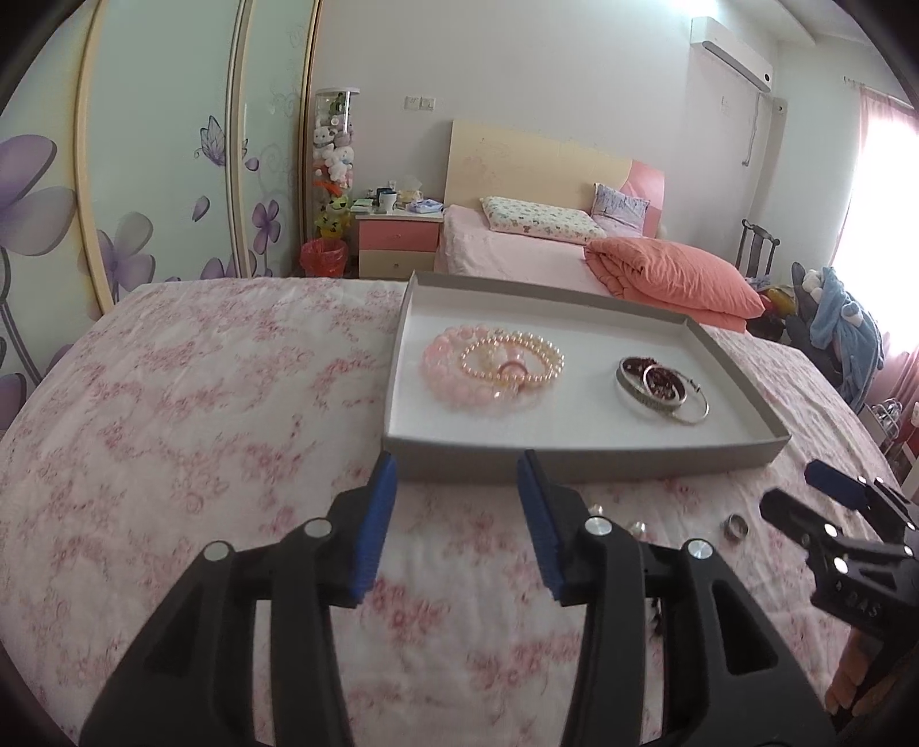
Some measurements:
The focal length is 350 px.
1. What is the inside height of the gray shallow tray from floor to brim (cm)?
3
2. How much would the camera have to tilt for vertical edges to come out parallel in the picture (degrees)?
37
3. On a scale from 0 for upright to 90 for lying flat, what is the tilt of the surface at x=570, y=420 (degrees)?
89
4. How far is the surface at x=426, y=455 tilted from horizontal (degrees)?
89
